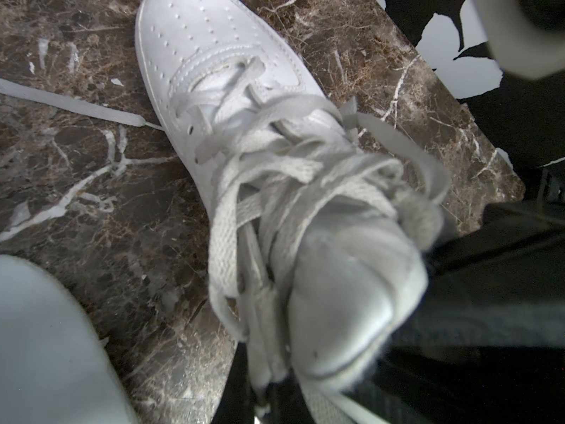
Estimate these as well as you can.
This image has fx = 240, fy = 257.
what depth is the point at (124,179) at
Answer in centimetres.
About 14.8 centimeters
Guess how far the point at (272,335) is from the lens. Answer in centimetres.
About 7.3 centimeters
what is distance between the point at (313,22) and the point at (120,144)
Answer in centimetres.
About 24.9 centimeters
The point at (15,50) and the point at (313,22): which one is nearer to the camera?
The point at (15,50)
